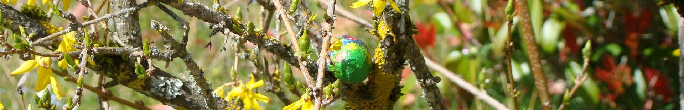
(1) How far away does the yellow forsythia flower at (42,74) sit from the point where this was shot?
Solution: I'd estimate 598 mm.
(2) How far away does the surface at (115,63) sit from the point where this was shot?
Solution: I'd estimate 665 mm.
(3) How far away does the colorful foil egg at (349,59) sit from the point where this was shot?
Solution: I'd estimate 653 mm.
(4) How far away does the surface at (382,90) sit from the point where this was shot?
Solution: I'd estimate 689 mm.
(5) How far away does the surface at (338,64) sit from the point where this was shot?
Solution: I'd estimate 654 mm.
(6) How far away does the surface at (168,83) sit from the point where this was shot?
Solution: I'd estimate 679 mm.
